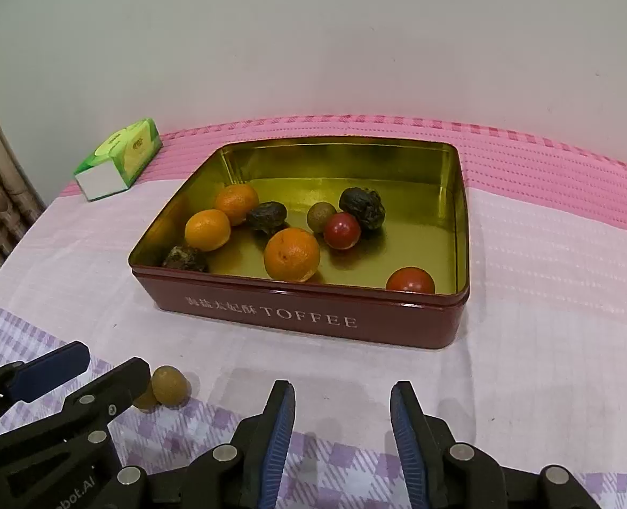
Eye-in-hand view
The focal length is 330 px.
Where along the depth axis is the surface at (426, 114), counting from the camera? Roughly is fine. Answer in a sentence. Measured from the camera, the surface at (426, 114) is 0.40 m away.
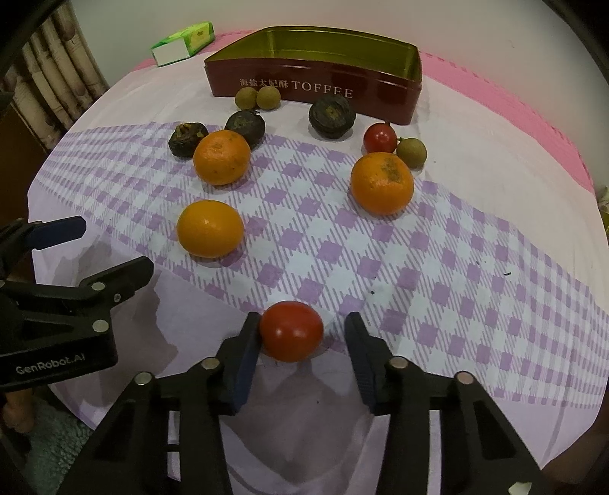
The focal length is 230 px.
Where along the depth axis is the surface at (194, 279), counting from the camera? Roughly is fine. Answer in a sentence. Measured from the camera, the surface at (194, 279) is 0.14 m away.
